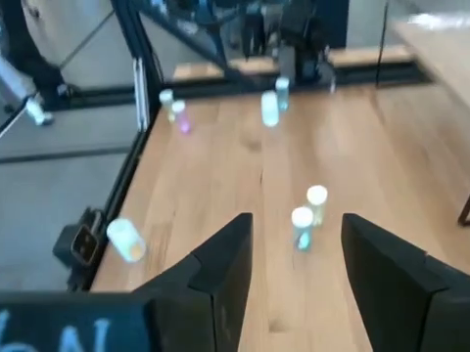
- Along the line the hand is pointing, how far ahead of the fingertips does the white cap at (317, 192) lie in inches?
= 11.8
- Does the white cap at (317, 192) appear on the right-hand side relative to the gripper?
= yes
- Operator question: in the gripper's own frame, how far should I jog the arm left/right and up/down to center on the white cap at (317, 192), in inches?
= right 2.1 / down 4.8
